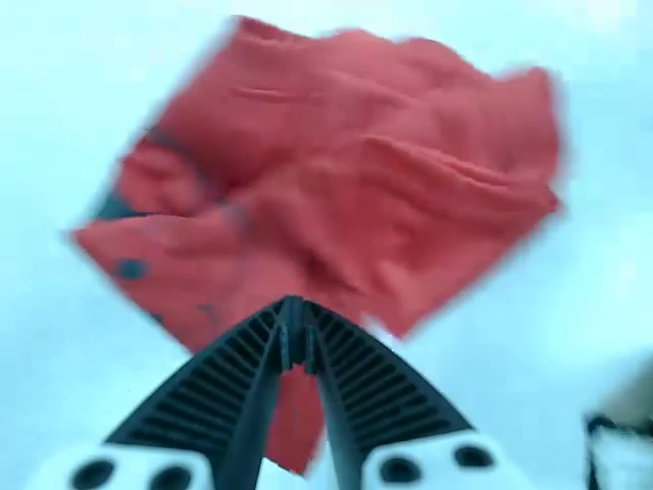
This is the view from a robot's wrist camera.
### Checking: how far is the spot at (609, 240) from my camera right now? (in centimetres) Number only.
20.4

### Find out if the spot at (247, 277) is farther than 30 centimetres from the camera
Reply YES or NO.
NO

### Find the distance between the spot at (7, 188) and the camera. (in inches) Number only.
7.8

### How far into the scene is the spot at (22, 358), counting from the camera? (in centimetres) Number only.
22.1

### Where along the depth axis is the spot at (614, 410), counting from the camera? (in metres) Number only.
0.227

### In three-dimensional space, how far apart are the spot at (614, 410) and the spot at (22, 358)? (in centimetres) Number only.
28.8

